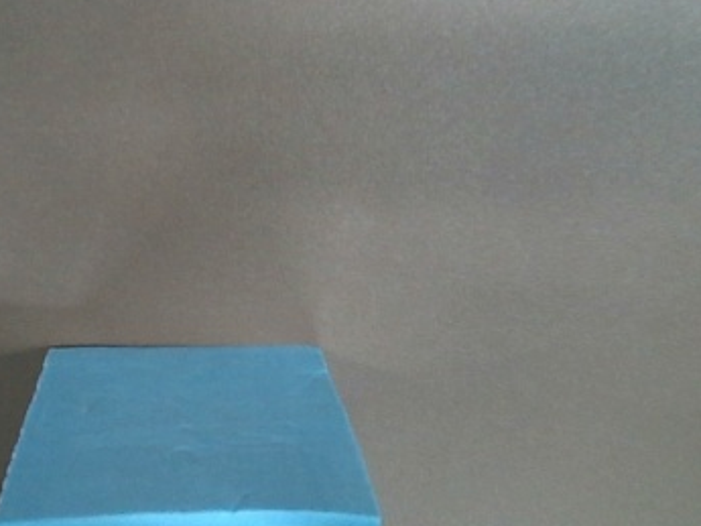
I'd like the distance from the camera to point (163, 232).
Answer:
16.0 cm
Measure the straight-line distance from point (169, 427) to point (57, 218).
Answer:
5.0 cm
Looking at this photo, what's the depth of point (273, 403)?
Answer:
15.2 cm
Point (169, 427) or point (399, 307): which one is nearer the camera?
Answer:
point (169, 427)
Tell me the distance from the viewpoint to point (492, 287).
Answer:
17.6 cm
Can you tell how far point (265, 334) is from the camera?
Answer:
17.3 cm
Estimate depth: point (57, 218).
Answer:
15.5 cm
